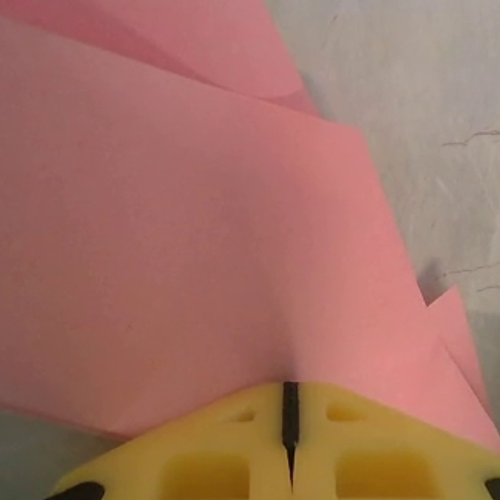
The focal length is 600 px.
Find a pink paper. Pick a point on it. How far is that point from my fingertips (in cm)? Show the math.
Where the fingertips would meet: pixel (290, 415), depth ≈ 9.3 cm
Pink paper: pixel (71, 232), depth ≈ 6.8 cm
Forward = object depth - fingertip depth = 6.8 - 9.3 = -2.5 cm
Right of the fingertips ≈ -2.5 cm
Down from the fingertips ≈ -3.0 cm
Straight-line distance = sqrt(forward^2 + right^2 + down^2) = sqrt((-2.5)^2 + (-2.5)^2 + (-3.0)^2) = 4.6 cm
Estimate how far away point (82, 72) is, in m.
0.066
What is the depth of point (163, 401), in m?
0.079
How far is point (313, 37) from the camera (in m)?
0.088
